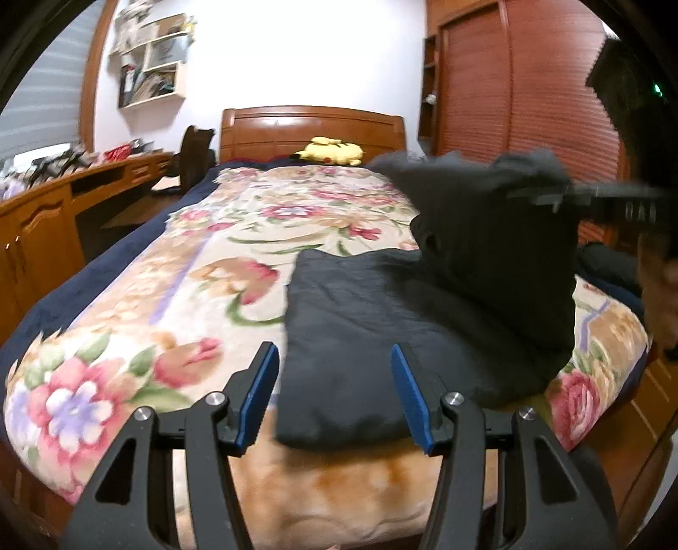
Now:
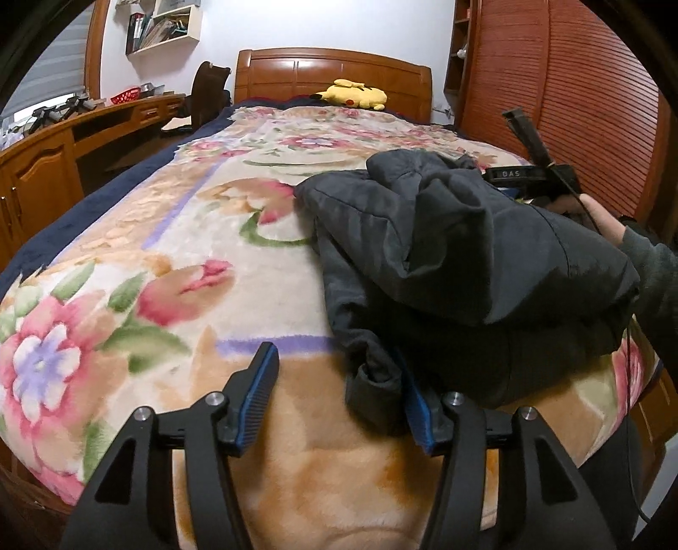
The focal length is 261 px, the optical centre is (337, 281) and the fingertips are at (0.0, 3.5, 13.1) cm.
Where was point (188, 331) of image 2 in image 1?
[194, 392]
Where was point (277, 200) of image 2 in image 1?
[256, 282]
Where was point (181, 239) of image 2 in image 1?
[180, 319]
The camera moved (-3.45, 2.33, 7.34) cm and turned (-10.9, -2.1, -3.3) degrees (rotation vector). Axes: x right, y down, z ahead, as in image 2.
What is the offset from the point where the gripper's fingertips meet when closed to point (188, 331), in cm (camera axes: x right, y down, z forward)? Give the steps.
Same point in image 1: (194, 392)
Lens distortion: too large to triangulate
Depth by eye: about 14.4 cm
Right of the camera: about -9.5 cm
Down from the camera: about 3.2 cm
From the fingertips = (right, down, depth) - fingertips = (-9.5, 3.2, 14.4) - (0.0, 3.5, 13.1) = (-9.5, -0.3, 1.3) cm
Is that point where the fingertips would close? no
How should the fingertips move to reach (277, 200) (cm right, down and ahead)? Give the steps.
Same point in image 1: (256, 282)
Lens distortion: too large to triangulate
Depth by eye: about 32.5 cm
Right of the camera: about -7.9 cm
Down from the camera: about -10.6 cm
From the fingertips = (right, down, depth) - fingertips = (-7.9, -10.6, 32.5) - (0.0, 3.5, 13.1) = (-7.9, -14.1, 19.4) cm
Is that point where the fingertips would close? no
